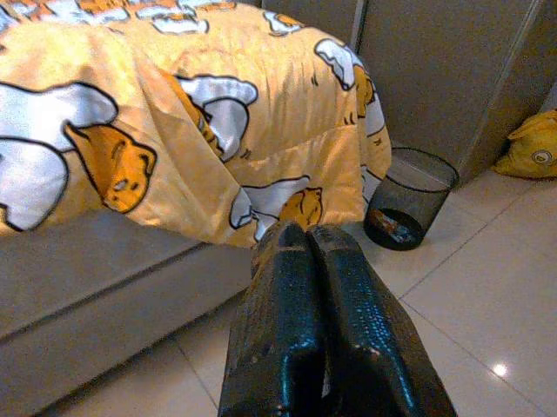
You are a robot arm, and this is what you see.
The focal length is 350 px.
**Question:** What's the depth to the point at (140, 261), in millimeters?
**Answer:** 630 mm

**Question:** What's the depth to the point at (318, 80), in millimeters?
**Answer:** 712 mm

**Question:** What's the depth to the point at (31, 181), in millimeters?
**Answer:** 436 mm

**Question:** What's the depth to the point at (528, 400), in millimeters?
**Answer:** 818 mm

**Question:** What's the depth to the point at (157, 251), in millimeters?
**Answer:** 639 mm

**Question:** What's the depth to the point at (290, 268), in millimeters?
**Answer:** 70 mm

